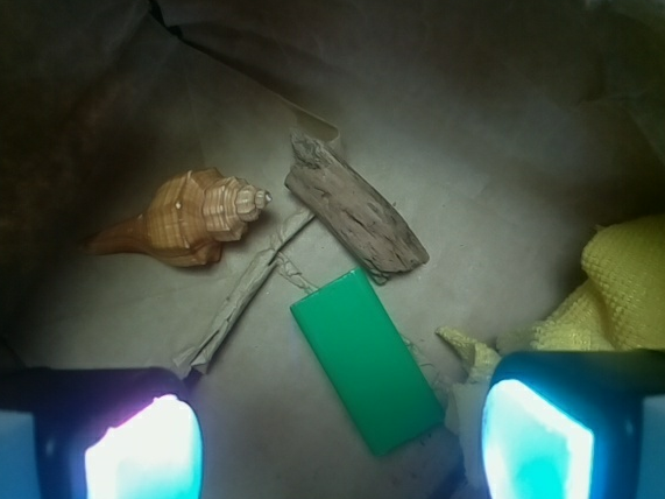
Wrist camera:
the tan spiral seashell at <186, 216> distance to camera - 124mm
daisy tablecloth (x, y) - no daisy tablecloth in view
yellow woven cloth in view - true
